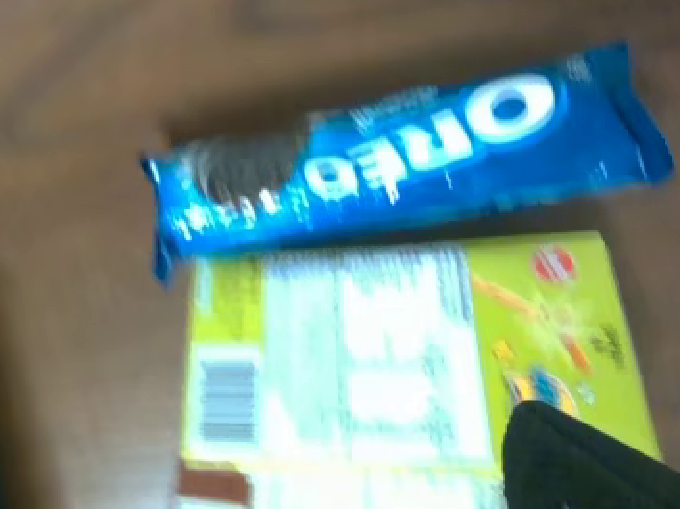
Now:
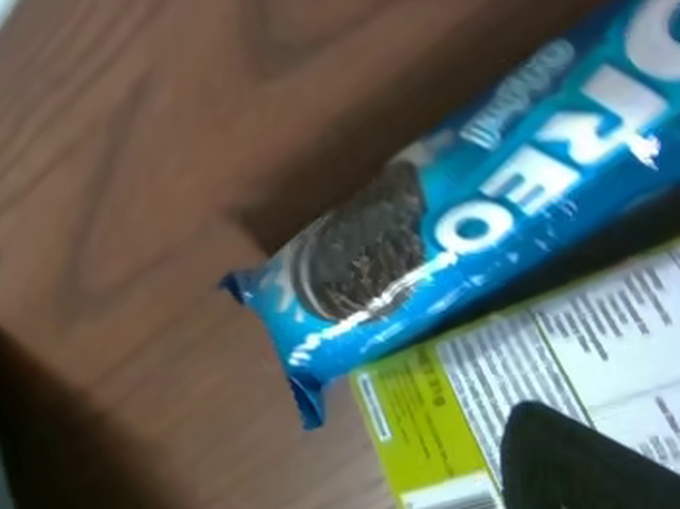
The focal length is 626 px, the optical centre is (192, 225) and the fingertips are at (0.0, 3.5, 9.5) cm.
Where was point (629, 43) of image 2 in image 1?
[468, 103]
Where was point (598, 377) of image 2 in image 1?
[359, 307]
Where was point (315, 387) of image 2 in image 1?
[172, 252]
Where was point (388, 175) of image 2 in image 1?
[292, 122]
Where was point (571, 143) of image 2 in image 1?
[410, 146]
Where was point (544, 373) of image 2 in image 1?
[328, 295]
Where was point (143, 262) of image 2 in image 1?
[72, 125]
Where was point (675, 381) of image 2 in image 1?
[400, 324]
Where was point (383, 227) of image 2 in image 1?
[274, 152]
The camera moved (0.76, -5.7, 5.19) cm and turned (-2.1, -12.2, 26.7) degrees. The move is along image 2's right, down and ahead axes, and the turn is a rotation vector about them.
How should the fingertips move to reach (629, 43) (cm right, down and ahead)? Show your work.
Same point in image 1: (468, 103)
Lens distortion: small
Without the rotation = (468, 103) rotated by (2.1, 12.2, -26.7) degrees = (540, -95)
Parallax in y = -95 - 43 = -138 px
Pixels from centre = -95 - 225 = -320 px
Depth = (focal length * move down - pixels from centre * move ahead) / parallax = (626 * (-5.7) - (-320) * 5.19) / (-138) = (-3568.2 - (-1660.8)) / (-138) = -1907.4 / (-138) = 13.8 cm
Right of the camera: about 9.8 cm
Down from the camera: about -4.1 cm
From the fingertips = (right, down, depth) - fingertips = (9.8, -4.1, 13.8) - (0.0, 3.5, 9.5) = (9.8, -7.6, 4.3) cm
Between the fingers? no
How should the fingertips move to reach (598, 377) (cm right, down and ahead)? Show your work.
Same point in image 1: (359, 307)
Lens distortion: small
Without the rotation = (359, 307) rotated by (2.1, 12.2, -26.7) degrees = (524, 167)
Parallax in y = 167 - 377 = -210 px
Pixels from centre = 167 - 225 = -58 px
Depth = (focal length * move down - pixels from centre * move ahead) / parallax = (626 * (-5.7) - (-58) * 5.19) / (-210) = (-3568.2 - (-301.02)) / (-210) = -3267.18 / (-210) = 15.6 cm
Right of the camera: about 10.3 cm
Down from the camera: about 3.8 cm
From the fingertips = (right, down, depth) - fingertips = (10.3, 3.8, 15.6) - (0.0, 3.5, 9.5) = (10.3, 0.3, 6.1) cm
Between the fingers? no
